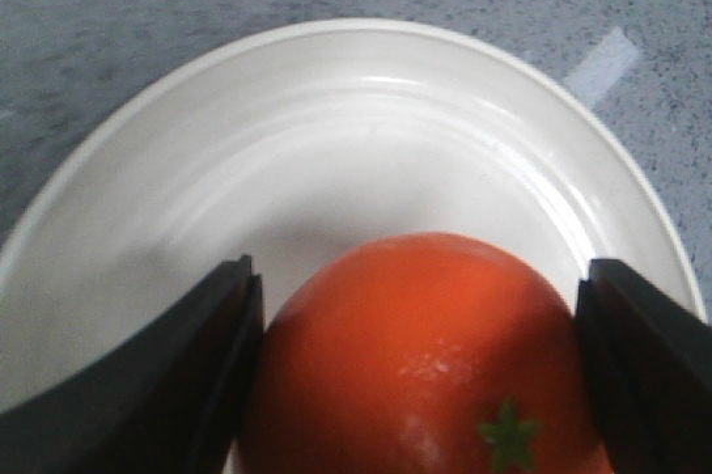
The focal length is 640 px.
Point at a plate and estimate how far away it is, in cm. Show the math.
Position in the image: (309, 140)
Edges: (12, 233), (628, 154)
Apparent size = √((628 − 12)² + (233 − 154)²) = 621 px
True size ≈ 17.3 cm
Depth = focal length × true size ÷ apparent size = 640 × 17.3 ÷ 621 = 17.8 cm
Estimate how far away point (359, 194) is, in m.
0.20
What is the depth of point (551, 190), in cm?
22.1
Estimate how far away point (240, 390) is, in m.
0.10
